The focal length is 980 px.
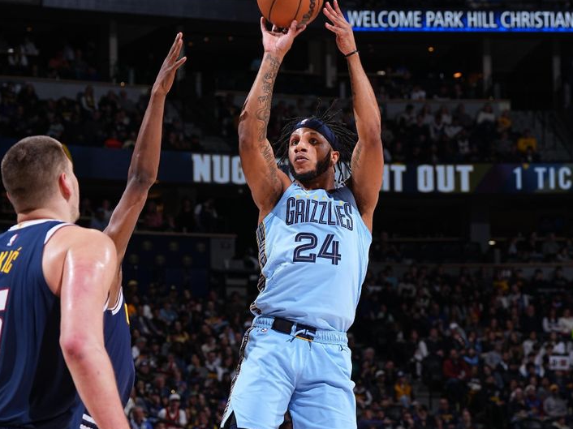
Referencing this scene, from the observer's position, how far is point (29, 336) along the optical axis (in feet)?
10.2

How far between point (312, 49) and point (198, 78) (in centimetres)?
507

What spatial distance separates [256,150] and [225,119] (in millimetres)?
21335

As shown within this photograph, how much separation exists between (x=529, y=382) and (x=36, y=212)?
17.0 m

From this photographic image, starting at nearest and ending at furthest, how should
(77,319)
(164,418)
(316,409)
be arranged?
(77,319) → (316,409) → (164,418)

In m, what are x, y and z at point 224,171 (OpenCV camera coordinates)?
(-1.60, -1.11, 25.07)

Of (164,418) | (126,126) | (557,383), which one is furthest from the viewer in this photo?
(126,126)

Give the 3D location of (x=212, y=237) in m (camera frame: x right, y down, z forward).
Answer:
(-1.94, 0.59, 25.51)

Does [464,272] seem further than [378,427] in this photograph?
Yes

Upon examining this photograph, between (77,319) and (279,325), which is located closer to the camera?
(77,319)

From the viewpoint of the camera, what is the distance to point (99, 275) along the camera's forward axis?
3044 mm

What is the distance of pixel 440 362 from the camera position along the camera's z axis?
19.9 meters

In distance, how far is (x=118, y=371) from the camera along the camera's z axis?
4021 mm

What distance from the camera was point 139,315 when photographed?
18751 mm

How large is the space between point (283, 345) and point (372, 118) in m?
1.49

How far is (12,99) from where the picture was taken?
24.0 metres

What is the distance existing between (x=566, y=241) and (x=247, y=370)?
24.8 m

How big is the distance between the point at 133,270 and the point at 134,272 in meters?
0.07

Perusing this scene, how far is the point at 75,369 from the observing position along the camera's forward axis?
9.49ft

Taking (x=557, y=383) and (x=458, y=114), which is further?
(x=458, y=114)

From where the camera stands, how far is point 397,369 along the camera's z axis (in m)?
20.2

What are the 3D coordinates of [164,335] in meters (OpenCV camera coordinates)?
(-2.33, 2.31, 18.63)

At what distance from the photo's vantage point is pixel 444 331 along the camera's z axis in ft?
70.7
